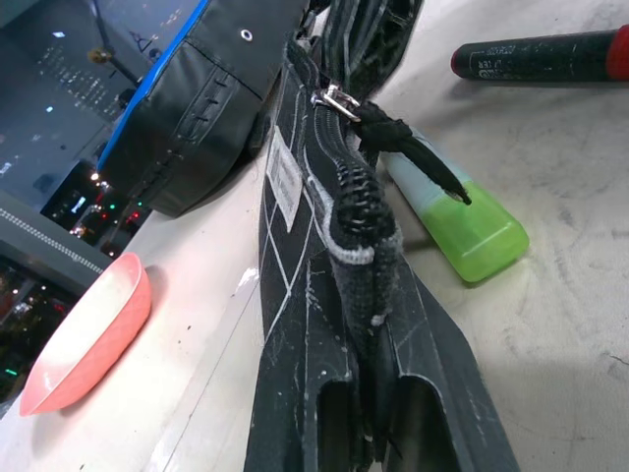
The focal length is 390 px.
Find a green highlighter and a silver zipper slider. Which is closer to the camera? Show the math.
Green highlighter: at (479, 236), depth ≈ 12.8 cm
Silver zipper slider: at (332, 97), depth ≈ 10.4 cm
Comparison: 10.4 < 12.8
Closer: silver zipper slider
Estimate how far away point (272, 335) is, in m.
0.07
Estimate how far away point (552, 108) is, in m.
0.16
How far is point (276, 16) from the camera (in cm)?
44.3
